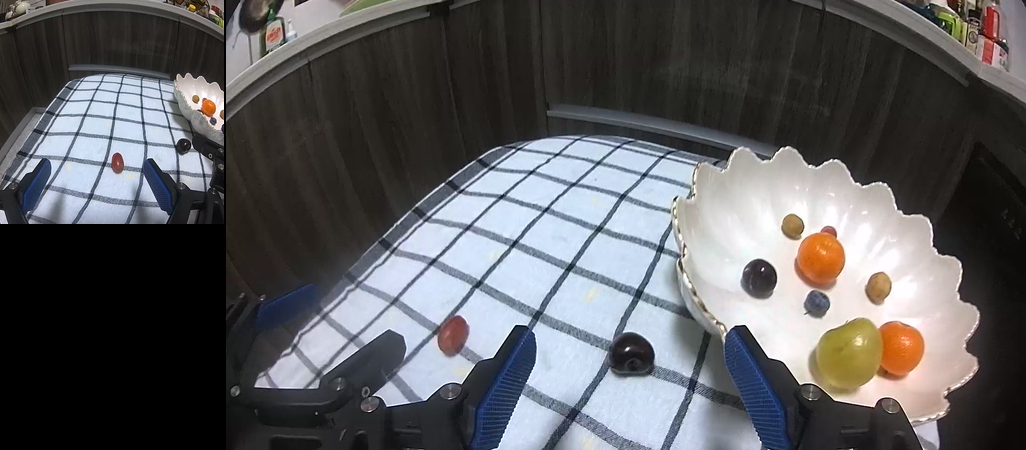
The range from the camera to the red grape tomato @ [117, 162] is 17.2 cm.
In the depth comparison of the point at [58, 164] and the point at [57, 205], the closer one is the point at [57, 205].
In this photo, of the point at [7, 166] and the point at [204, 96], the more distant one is the point at [7, 166].
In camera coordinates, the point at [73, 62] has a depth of 68.0 cm.
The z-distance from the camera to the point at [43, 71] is 72.4 cm.
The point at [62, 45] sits 61.5 cm from the camera.
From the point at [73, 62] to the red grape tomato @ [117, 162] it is 66.4 cm.
